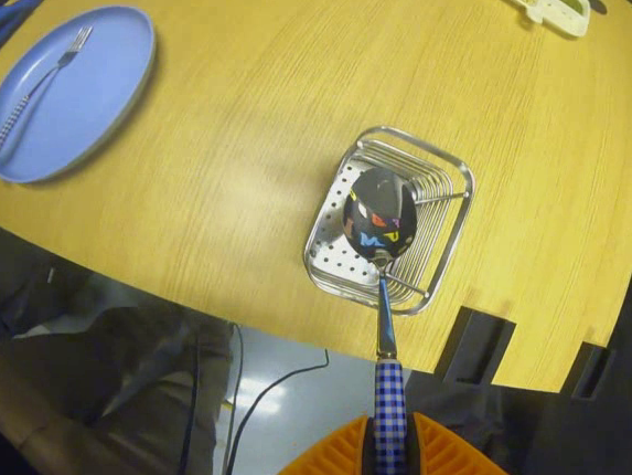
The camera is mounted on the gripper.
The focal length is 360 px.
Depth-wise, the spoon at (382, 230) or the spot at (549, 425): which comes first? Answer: The spoon at (382, 230).
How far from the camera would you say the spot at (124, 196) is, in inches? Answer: About 11.3 inches.
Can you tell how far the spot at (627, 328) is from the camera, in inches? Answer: About 17.3 inches.
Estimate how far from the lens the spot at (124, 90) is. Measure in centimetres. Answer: About 26.5 centimetres.
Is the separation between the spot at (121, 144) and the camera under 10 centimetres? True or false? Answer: False.
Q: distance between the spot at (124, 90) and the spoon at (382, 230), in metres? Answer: About 0.271 metres.
